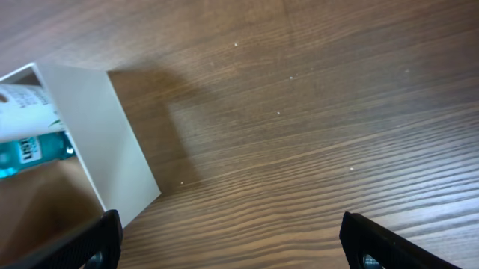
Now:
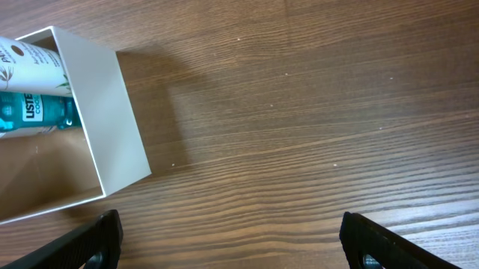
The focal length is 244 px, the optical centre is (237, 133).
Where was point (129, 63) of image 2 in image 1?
[122, 82]
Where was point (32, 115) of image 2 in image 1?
[30, 155]
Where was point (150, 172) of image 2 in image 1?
[159, 193]
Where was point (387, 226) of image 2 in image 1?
[410, 226]
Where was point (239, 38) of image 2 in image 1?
[236, 43]
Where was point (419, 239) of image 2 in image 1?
[446, 237]
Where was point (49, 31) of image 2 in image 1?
[31, 68]
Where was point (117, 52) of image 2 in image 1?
[109, 72]
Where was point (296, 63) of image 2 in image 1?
[301, 65]
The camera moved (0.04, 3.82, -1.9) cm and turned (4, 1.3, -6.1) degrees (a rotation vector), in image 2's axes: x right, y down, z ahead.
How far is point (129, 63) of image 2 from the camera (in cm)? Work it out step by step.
Match in image 1: (122, 82)
Lens distortion: small
With the camera's turn undone = (122, 82) rotated by (-4, -1.3, 6.1) degrees = (122, 87)
Disparity in y = 87 − 63 = 24 px
Pixels from centre = 87 − 133 = -46 px
Depth = (focal length × move down − pixels from centre × move ahead) / disparity = (244 × 3.82 − (-46) × (-1.9)) / 24 = (932.08 − 87.4) / 24 = 844.68 / 24 = 35.2 cm
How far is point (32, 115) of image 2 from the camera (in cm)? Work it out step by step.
Match in image 1: (30, 155)
Lens distortion: small
With the camera's turn undone = (30, 155) rotated by (-4, -1.3, 6.1) degrees = (17, 150)
Disparity in y = 150 − 115 = 35 px
Pixels from centre = 150 − 133 = 17 px
Depth = (focal length × move down − pixels from centre × move ahead) / disparity = (244 × 3.82 − 17 × (-1.9)) / 35 = (932.08 − (-32.3)) / 35 = 964.38 / 35 = 27.6 cm
